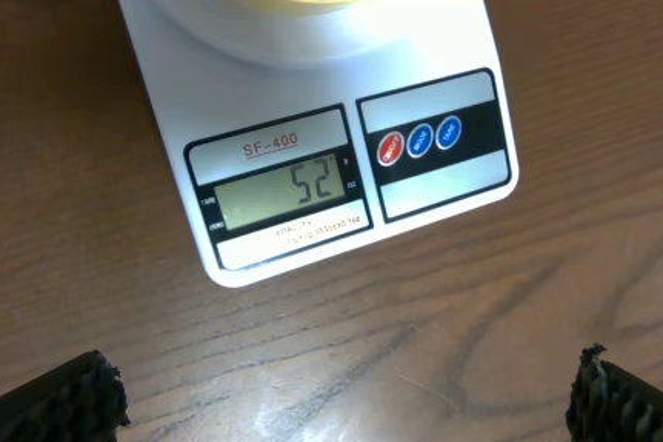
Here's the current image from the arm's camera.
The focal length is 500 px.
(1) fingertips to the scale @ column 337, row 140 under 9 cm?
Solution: no
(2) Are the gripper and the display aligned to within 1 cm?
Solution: no
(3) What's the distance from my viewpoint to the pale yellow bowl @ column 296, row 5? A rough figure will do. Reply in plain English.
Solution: I'd say 15 cm.
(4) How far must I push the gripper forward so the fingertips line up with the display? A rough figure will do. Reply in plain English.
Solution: The display: 12 cm.
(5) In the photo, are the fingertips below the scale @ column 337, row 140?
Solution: Yes.
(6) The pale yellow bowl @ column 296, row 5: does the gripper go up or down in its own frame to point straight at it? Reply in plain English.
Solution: The gripper should go up.
